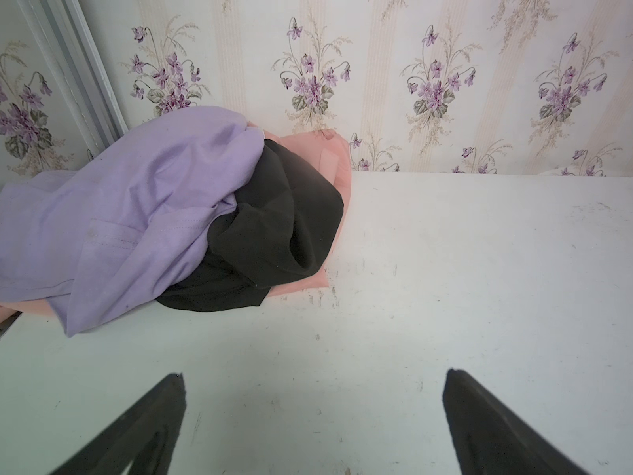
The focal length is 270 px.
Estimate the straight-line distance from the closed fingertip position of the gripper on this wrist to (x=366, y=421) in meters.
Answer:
0.14

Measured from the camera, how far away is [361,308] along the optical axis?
0.27 metres

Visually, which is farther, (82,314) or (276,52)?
(276,52)

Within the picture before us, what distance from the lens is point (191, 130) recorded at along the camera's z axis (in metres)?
0.29

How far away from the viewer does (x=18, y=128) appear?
309 mm

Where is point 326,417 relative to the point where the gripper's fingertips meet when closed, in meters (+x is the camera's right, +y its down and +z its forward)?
(0.008, 0.076, 0.105)

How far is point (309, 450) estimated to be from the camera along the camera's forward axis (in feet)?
0.61

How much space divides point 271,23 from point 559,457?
1.622ft

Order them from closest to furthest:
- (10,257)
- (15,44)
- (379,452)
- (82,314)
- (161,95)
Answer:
(379,452)
(82,314)
(10,257)
(15,44)
(161,95)

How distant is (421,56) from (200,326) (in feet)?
1.57

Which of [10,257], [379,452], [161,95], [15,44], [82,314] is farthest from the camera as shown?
[161,95]

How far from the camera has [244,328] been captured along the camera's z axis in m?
0.25

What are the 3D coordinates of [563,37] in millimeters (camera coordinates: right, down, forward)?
(394, -297, 419)

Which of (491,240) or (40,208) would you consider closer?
(40,208)

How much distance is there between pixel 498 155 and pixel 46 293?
673 mm

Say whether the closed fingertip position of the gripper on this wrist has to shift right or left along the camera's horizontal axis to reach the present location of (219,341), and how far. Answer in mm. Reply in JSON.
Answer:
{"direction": "left", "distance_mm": 86}

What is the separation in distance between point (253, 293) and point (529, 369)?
0.25m

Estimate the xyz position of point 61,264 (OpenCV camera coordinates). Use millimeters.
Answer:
(-213, 21, 223)

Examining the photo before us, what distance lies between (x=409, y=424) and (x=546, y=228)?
0.34m

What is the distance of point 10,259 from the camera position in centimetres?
23.8

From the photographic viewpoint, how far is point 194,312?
25.9 cm

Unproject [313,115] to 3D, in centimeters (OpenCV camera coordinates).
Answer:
(-0.4, -19.7, 45.9)

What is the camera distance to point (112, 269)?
0.23m

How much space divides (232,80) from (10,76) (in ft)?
0.84

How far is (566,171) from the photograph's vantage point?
1.763 ft

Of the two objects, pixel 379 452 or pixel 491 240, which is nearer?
pixel 379 452

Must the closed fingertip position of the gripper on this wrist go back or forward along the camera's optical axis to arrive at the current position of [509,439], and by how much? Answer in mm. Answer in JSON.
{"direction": "back", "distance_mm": 29}
